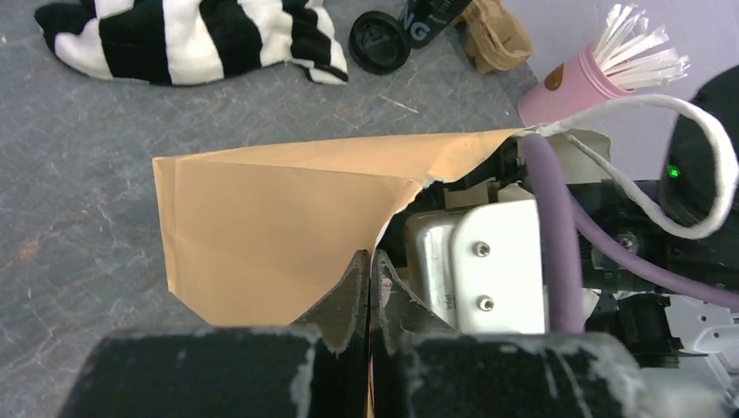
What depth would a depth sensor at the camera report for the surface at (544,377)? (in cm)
3.1
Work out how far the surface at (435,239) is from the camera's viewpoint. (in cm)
13.3
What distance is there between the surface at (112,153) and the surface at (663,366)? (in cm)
67.2
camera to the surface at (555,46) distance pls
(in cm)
76.6
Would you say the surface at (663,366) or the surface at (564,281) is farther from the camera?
surface at (663,366)
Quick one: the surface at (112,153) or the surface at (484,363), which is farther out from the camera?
surface at (112,153)
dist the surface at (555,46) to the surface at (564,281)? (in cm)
81.0
